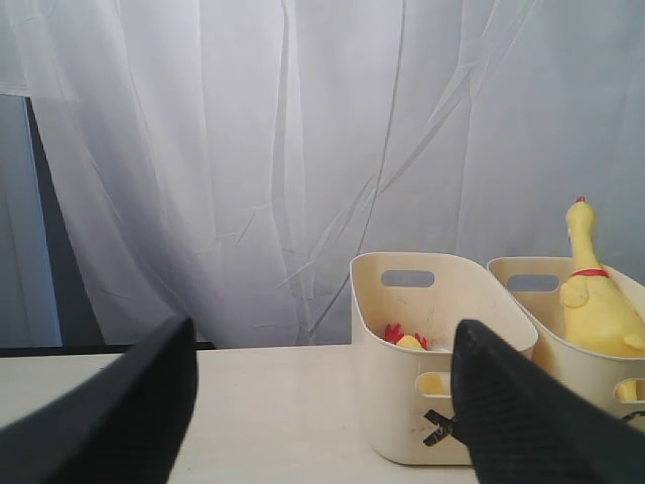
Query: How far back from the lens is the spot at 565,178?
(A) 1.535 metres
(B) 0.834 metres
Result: B
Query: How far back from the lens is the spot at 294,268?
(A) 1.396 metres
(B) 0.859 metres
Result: B
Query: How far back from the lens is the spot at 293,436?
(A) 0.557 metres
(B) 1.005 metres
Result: A
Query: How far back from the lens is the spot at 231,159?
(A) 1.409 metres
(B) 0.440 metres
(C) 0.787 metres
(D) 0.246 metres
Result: C
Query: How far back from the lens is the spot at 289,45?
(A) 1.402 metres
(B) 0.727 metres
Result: B
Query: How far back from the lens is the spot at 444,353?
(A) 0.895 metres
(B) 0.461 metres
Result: B
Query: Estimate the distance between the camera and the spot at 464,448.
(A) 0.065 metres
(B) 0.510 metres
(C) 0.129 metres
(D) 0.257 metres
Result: B
